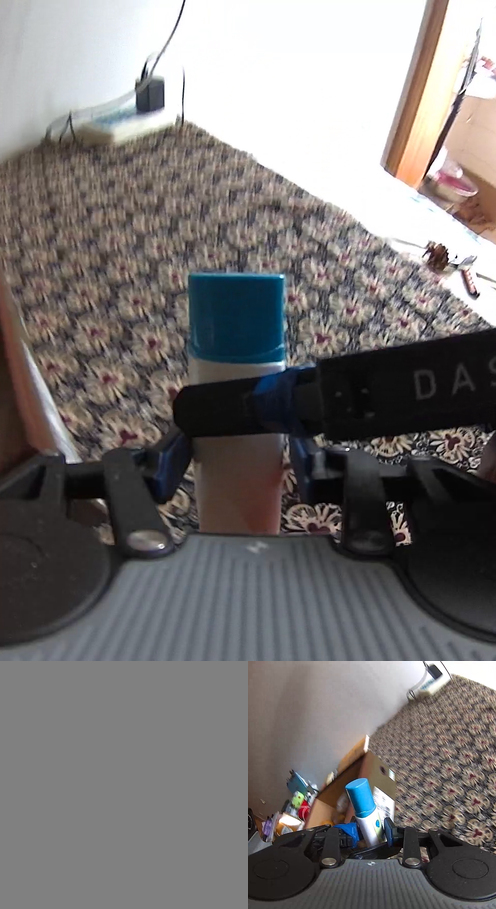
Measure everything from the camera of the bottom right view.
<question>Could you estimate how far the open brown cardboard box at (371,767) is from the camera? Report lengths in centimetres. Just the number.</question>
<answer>27</answer>
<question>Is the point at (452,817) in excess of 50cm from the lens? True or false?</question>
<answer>False</answer>
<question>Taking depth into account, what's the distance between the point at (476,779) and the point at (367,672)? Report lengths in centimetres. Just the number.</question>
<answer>61</answer>
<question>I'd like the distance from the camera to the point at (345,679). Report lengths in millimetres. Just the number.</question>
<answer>521</answer>
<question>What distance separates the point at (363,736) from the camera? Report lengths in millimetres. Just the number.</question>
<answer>756</answer>
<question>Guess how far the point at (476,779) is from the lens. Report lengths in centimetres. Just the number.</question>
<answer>19</answer>
